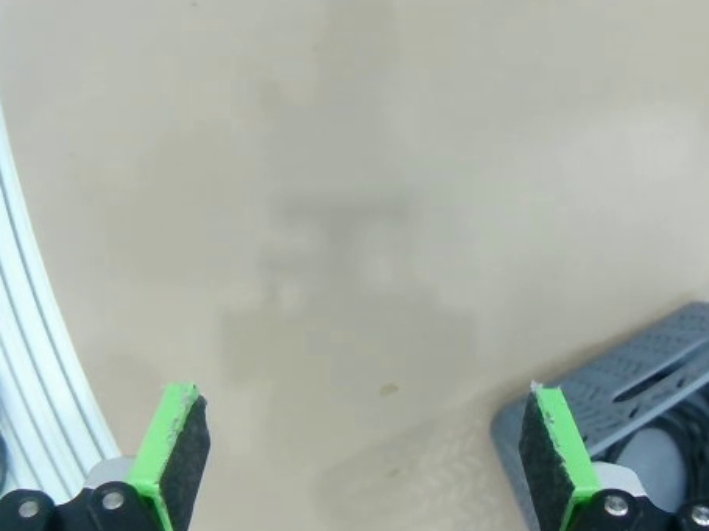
Input: From this vantage point, how far off is the spot at (63, 184)? (Unit: cm) Number only.
Output: 34.9
Input: Estimate how far from the lens the spot at (197, 59) is. (Unit: cm) Number only.
Output: 35.2
Input: Distance of the spot at (656, 478) from camera < 90 cm? Write 1 for yes and 0 for no.
Output: 1
Input: depth from camera for the spot at (401, 44)
(Unit: cm) Number only.
Output: 36.0
Input: camera to the spot at (458, 89) distance pls
(Unit: cm) Number only.
Output: 36.3
Input: Length of the straight line joining the spot at (430, 358) and the spot at (458, 89)? (Unit: cm) Number only.
Output: 18.1
Input: How far is it from the spot at (401, 44) over to the spot at (197, 59)? (Unit: cm) Number only.
Output: 13.8
Input: Given 90 cm, is the spot at (427, 136) nearer the camera than that? Write 1 for yes and 0 for no.
Output: 1
